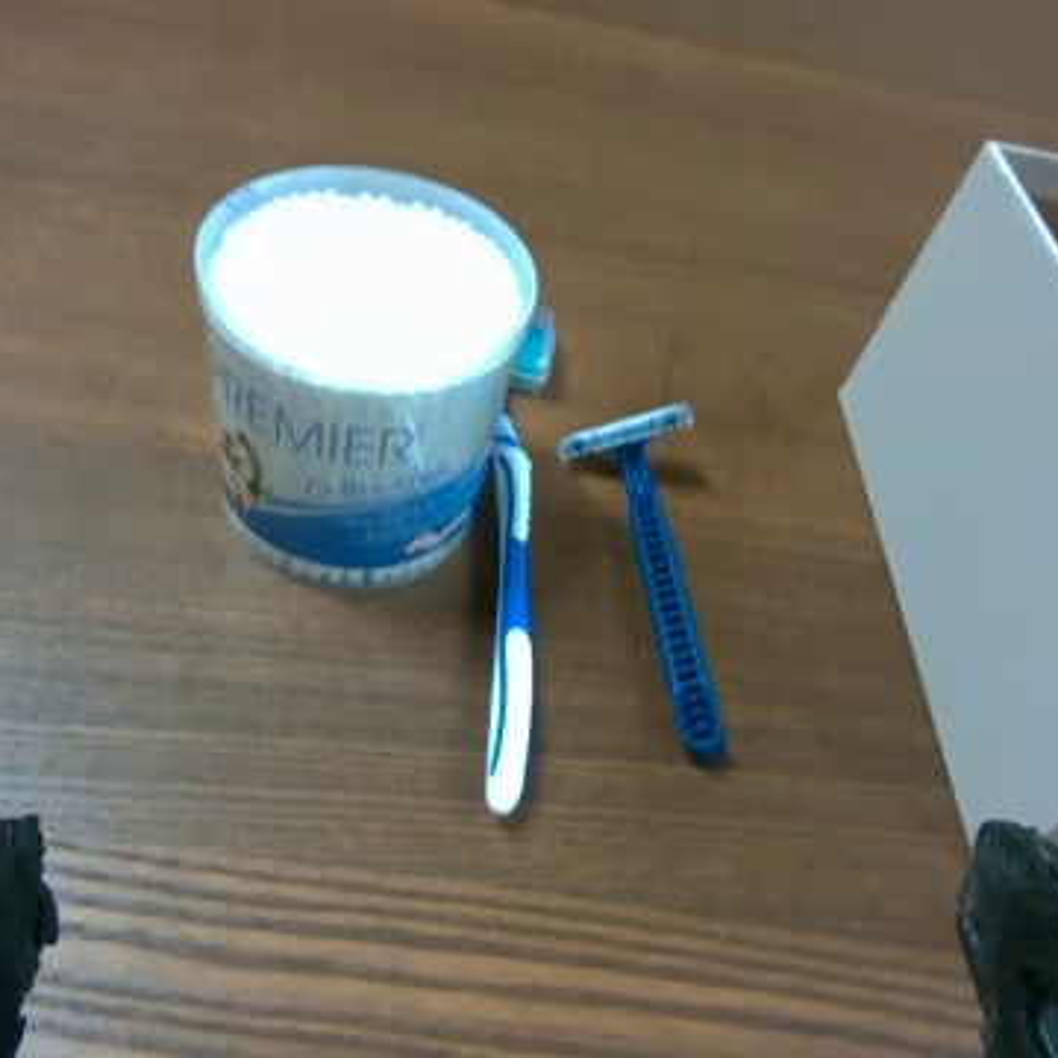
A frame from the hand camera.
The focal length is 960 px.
If the camera swivels sideways, in which direction, left or right, is the round cotton-swab jar lost before it is ever centred?
A: left
B: right
=> B
Suppose another picture is butted against this photo's left edge. Is the round cotton-swab jar nearer that shared border than the opposite edge?
A: yes
B: no
=> A
